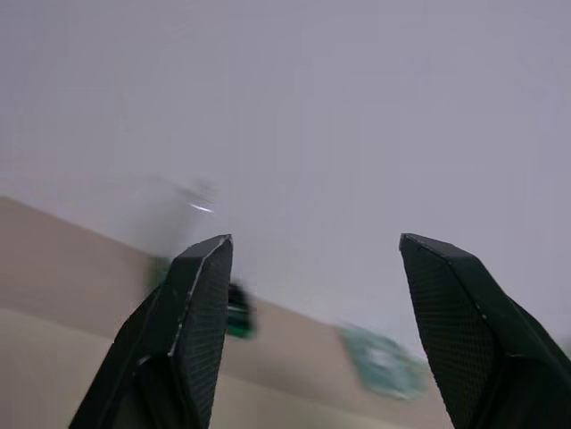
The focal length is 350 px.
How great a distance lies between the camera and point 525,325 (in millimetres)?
61

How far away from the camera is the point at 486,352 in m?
0.061

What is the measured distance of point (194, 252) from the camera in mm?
82

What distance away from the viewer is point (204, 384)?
0.233ft

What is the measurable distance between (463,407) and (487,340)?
17mm

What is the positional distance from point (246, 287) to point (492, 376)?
0.572 meters

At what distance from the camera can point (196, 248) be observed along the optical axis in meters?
0.088

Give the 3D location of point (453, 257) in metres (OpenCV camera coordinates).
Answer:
(0.037, 0.009, 0.076)

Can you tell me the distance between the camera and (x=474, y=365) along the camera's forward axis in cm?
6.4

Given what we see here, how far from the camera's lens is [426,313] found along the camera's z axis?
0.087 metres

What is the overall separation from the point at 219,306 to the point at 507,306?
6.1 centimetres

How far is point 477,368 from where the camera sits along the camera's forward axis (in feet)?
0.209

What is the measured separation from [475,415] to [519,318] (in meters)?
0.020

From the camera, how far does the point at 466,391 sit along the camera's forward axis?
6.7 centimetres

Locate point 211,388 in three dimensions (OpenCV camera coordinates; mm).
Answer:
(-16, 37, 75)

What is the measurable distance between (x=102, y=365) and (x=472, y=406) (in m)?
0.068

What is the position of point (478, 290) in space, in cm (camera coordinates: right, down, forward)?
(3.7, 1.4, 6.7)
